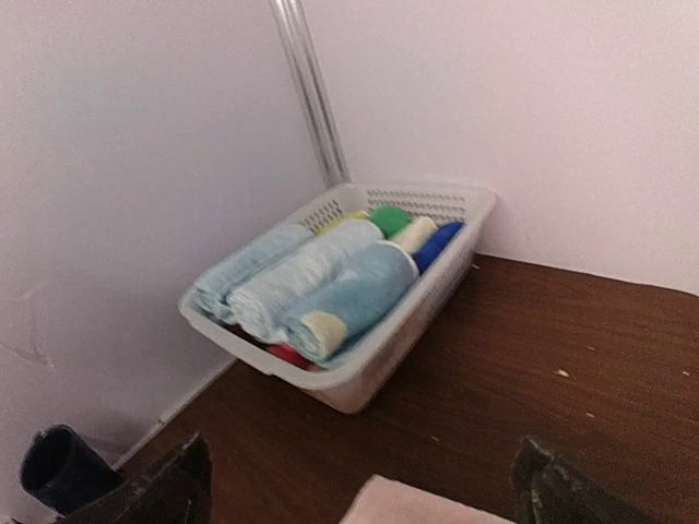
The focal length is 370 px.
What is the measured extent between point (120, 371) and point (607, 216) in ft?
2.08

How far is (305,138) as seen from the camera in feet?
1.88

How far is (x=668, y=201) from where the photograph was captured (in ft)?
1.02

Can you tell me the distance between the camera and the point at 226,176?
1.567 ft

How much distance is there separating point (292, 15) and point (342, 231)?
368 millimetres

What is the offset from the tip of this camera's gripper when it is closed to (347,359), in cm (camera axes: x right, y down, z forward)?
(-0.9, 1.1, 17.4)

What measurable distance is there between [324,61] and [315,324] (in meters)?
0.43

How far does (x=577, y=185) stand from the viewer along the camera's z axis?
1.246 feet

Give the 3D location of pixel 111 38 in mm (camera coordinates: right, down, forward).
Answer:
(-290, -275, 304)

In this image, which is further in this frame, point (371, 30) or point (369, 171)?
point (369, 171)

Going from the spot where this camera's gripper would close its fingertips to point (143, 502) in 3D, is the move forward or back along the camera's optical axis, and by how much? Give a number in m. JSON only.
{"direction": "back", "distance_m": 0.035}

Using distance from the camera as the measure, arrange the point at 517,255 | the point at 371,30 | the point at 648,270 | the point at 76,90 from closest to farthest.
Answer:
the point at 76,90 < the point at 648,270 < the point at 371,30 < the point at 517,255

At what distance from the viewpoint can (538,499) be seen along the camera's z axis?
77 millimetres

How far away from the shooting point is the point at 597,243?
0.40 m

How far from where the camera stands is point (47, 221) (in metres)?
0.30

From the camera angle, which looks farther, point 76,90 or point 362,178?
point 362,178

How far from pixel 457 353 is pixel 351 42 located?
0.44m

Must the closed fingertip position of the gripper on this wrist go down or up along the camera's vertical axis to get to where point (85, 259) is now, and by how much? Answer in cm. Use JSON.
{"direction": "up", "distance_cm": 6.8}

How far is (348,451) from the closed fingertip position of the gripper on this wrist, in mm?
245

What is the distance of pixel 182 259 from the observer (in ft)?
1.46

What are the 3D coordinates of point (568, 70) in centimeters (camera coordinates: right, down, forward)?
(22.6, -21.8, 31.2)

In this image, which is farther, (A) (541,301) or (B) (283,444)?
(A) (541,301)

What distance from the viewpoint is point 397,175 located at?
0.55 meters

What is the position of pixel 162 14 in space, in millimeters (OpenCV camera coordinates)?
(-249, -327, 342)

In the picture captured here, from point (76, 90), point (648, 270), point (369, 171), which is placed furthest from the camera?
point (369, 171)

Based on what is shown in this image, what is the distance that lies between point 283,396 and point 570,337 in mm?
319

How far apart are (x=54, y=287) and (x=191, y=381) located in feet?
0.75
